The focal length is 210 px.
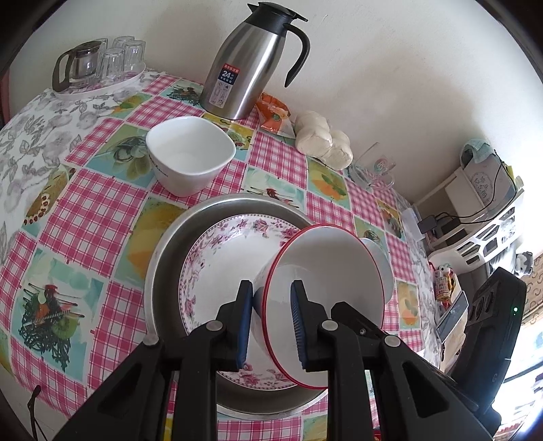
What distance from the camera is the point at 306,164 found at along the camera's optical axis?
0.43 metres

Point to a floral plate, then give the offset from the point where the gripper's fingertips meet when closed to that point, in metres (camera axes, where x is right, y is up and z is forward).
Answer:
(230, 257), offset (-0.042, 0.009, 0.086)

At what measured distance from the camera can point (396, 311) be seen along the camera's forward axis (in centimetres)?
35.7

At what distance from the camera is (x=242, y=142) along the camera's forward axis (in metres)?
0.37

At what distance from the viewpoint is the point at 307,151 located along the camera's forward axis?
440 mm

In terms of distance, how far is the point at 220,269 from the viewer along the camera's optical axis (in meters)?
0.20

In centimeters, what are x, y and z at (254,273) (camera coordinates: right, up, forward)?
(-1.8, -4.5, 22.8)

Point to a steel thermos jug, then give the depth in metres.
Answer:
(251, 61), 0.288 metres

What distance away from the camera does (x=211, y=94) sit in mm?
348

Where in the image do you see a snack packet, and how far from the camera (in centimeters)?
(275, 112), 40.5 centimeters

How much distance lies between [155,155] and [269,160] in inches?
8.92

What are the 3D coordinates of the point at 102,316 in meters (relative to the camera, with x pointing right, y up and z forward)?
(-0.170, -0.084, 0.147)

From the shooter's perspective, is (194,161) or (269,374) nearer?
(269,374)

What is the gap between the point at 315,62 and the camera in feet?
1.29

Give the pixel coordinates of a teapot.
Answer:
(85, 63)

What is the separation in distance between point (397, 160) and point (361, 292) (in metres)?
0.66

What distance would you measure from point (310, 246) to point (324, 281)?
0.04 m

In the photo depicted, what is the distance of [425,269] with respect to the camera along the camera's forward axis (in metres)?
0.52

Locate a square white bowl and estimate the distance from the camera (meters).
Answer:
[190,152], 0.290 meters

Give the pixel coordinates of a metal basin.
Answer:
[163, 271]

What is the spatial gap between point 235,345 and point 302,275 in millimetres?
122

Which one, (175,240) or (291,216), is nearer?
(175,240)
